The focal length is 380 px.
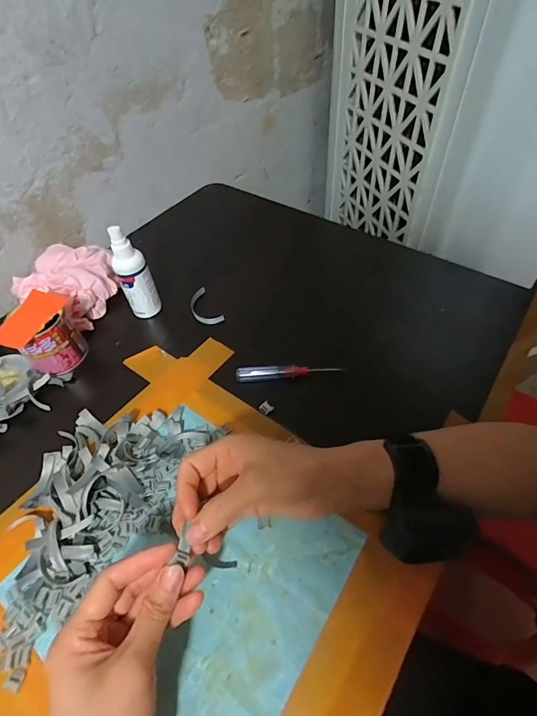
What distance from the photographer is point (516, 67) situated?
50.4 centimetres

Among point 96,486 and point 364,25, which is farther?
point 364,25

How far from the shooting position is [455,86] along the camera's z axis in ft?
1.672

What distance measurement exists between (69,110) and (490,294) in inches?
24.37

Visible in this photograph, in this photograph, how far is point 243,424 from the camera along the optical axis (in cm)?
41.1

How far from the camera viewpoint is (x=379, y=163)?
2.381ft

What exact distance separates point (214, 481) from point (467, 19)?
61.8 cm

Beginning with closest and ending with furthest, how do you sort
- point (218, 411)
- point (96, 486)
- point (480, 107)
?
point (96, 486) < point (218, 411) < point (480, 107)

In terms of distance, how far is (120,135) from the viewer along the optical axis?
54.7cm

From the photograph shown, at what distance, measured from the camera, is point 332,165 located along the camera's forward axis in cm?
90.0

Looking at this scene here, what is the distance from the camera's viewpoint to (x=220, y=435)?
401 millimetres

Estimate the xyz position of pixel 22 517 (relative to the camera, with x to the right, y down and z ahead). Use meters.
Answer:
(-0.228, 0.147, 0.361)

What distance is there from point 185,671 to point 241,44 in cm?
86.3

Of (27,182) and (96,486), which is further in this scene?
(27,182)

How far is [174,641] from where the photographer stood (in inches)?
11.75

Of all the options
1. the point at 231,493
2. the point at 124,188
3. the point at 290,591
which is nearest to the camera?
the point at 231,493

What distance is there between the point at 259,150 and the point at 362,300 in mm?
440

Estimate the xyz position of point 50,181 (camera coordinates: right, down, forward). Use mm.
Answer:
(-298, -241, 505)

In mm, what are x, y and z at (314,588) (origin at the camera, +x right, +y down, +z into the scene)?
(37, 185, 320)

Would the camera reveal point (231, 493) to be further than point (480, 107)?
No

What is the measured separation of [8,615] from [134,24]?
2.243 ft

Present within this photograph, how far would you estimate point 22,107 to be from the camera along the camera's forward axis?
43.9 cm

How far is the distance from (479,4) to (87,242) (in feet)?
1.984
